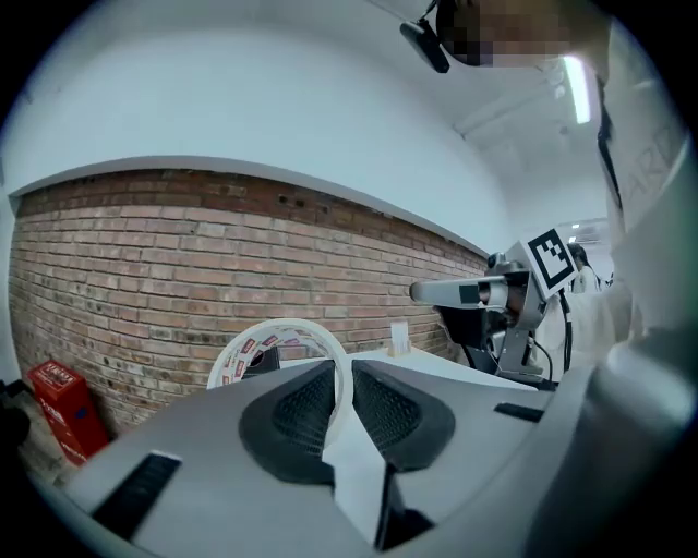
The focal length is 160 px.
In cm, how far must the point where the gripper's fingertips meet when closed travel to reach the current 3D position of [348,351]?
74.8

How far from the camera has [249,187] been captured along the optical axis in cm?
60.0

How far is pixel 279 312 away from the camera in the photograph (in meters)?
0.651

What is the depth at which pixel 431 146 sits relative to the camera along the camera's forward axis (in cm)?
103.0

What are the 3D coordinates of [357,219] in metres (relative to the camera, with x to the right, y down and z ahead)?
(0.042, -0.317, 0.845)

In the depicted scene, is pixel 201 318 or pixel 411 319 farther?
pixel 411 319

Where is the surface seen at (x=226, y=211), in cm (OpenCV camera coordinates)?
(-50.6, -27.8, 56.0)

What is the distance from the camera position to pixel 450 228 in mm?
1048

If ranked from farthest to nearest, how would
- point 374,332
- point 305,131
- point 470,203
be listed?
point 470,203 > point 374,332 > point 305,131

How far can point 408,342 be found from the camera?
69.9 cm

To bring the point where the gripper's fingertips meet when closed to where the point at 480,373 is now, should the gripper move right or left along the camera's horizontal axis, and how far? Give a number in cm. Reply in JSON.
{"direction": "right", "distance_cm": 46.1}

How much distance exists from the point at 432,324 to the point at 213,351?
1300mm

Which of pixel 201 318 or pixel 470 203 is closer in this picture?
pixel 201 318

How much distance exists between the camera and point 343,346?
0.778 meters

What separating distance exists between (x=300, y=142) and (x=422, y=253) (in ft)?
3.200

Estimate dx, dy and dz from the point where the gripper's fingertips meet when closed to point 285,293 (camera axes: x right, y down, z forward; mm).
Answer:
(-277, 8, 555)

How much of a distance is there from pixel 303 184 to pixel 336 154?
0.207 meters

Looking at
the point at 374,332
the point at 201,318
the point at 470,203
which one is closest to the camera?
the point at 201,318

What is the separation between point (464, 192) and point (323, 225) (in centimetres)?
137.9

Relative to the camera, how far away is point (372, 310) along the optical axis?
0.868 m

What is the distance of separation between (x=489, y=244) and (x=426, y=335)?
1.305 meters

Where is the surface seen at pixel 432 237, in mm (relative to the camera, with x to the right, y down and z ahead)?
(632, -321, 1156)

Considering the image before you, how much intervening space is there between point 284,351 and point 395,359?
18.65 inches

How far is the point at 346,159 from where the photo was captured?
2.172ft

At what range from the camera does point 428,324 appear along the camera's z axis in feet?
3.580

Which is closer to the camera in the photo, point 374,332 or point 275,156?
point 275,156

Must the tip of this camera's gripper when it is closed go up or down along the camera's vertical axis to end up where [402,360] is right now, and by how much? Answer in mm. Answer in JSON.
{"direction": "down", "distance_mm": 283}
